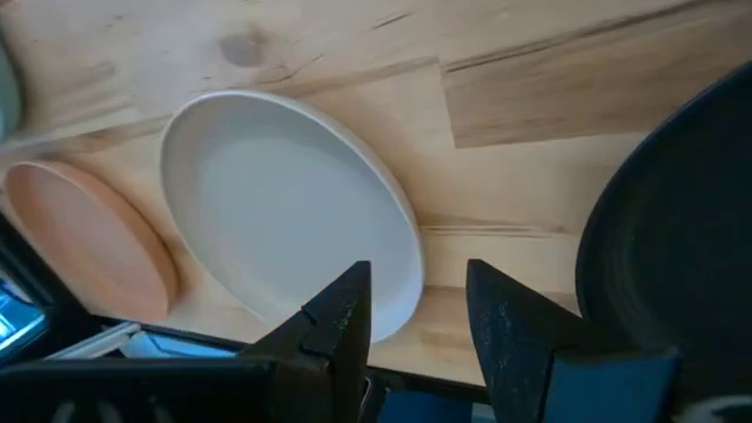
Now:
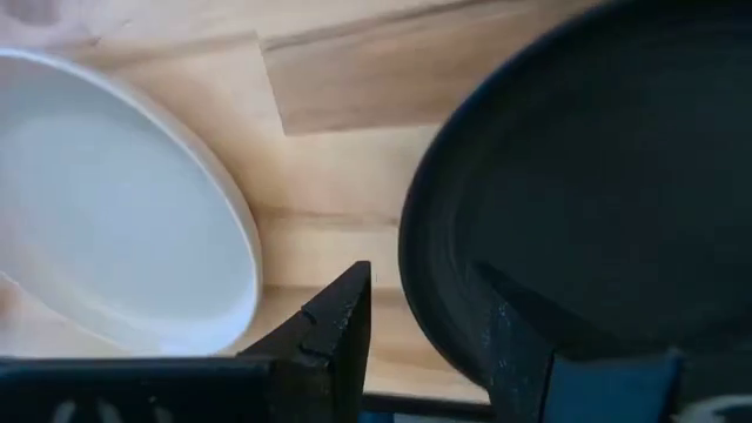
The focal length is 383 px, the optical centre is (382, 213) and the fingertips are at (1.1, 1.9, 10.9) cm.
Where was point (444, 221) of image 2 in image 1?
[621, 230]
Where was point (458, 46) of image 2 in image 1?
[657, 54]
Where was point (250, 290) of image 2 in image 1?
[411, 289]
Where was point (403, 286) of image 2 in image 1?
[577, 292]
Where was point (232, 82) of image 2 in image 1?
[408, 103]
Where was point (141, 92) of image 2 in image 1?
[327, 114]
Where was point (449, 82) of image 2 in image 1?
[642, 90]
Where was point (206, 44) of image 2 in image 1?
[388, 70]
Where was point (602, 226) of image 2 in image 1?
out of view
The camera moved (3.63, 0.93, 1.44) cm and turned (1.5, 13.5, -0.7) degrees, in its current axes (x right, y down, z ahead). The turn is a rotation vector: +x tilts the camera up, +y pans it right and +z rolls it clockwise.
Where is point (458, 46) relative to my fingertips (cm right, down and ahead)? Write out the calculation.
Match in image 1: (657, 54)
Lens distortion: small
With the camera's turn undone = (657, 54) rotated by (-1.5, -13.5, 0.7) degrees = (538, 87)
Disparity in x = 538 - 458 = 80 px
Pixels from centre = 538 - 382 = 156 px
Depth = (focal length * move right - pixels from centre * move ahead) / disparity = (383 * 3.63 - 156 * 1.44) / 80 = (1390.29 - 224.64) / 80 = 1165.65 / 80 = 14.6 cm
Right of the camera = (x - centre x) * depth / focal length = (458 - 382) * 14.6 / 383 = 2.9 cm
Down from the camera = (y - centre y) * depth / focal length = (46 - 213) * 14.6 / 383 = -6.4 cm
Offset = (right, down, depth) - fingertips = (2.9, -6.4, 14.6) - (1.1, 1.9, 10.9) = (1.8, -8.3, 3.7) cm
Is that point where the fingertips would close? no
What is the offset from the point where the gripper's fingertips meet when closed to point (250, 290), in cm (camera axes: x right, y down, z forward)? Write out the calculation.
Match in image 1: (411, 289)
Lens distortion: small
With the camera's turn undone = (411, 289) rotated by (-1.5, -13.5, 0.7) degrees = (319, 300)
Disparity in x = 319 - 250 = 69 px
Pixels from centre = 319 - 382 = -63 px
Depth = (focal length * move right - pixels from centre * move ahead) / disparity = (383 * 3.63 - (-63) * 1.44) / 69 = (1390.29 - (-90.72)) / 69 = 1481.01 / 69 = 21.5 cm
Right of the camera = (x - centre x) * depth / focal length = (250 - 382) * 21.5 / 383 = -7.4 cm
Down from the camera = (y - centre y) * depth / focal length = (290 - 213) * 21.5 / 383 = 4.3 cm
Offset = (right, down, depth) - fingertips = (-7.4, 4.3, 21.5) - (1.1, 1.9, 10.9) = (-8.5, 2.4, 10.6) cm
Is that point where the fingertips would close? no
